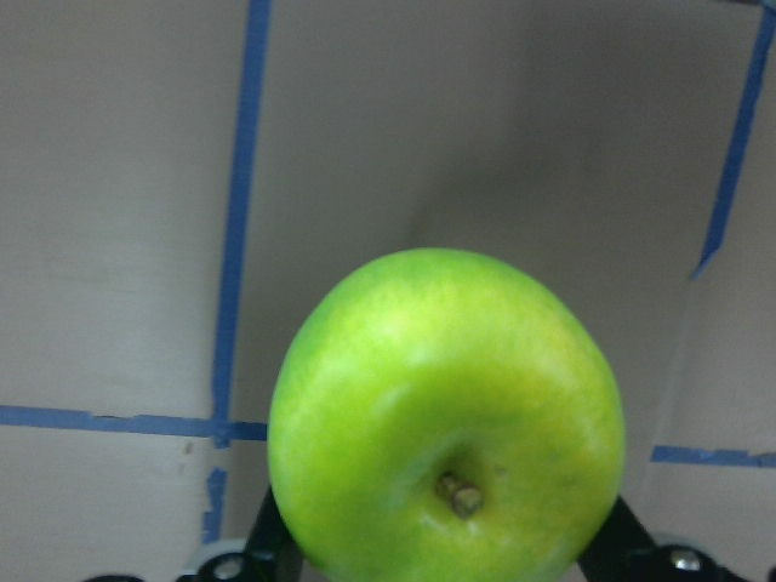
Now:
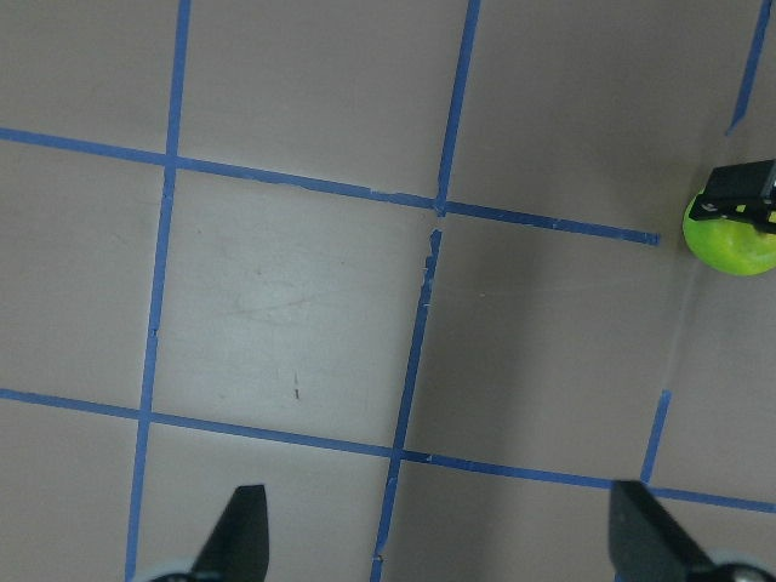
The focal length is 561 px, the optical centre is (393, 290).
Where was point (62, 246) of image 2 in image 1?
out of view
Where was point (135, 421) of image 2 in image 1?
out of view
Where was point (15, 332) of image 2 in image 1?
out of view
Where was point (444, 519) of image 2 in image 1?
out of view
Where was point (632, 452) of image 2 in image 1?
out of view
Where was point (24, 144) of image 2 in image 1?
out of view
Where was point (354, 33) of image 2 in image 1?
out of view
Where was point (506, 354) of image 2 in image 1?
out of view
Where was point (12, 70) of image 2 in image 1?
out of view
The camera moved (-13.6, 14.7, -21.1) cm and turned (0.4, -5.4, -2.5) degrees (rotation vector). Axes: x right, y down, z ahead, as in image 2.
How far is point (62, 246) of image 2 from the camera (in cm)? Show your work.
In image 1: out of view, so can't triangulate
Estimated depth ≈ 50.3 cm
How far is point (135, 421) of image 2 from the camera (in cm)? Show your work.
In image 1: out of view, so can't triangulate
Estimated depth ≈ 53.2 cm
